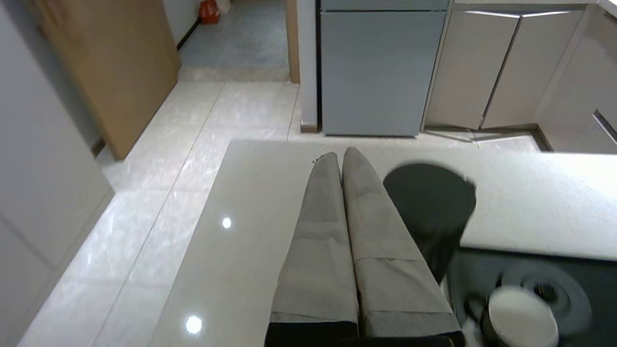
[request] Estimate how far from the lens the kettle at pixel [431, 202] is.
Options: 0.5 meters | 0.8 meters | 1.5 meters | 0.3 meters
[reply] 0.5 meters
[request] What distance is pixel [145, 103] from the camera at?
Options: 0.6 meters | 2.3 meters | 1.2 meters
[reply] 2.3 meters
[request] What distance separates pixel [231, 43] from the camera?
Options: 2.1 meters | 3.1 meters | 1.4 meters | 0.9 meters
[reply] 3.1 meters
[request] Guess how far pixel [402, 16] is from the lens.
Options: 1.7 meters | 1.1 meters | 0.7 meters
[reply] 1.7 meters
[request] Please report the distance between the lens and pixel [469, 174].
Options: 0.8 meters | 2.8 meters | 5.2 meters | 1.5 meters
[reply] 0.8 meters
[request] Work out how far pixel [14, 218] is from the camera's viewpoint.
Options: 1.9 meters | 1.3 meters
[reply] 1.3 meters
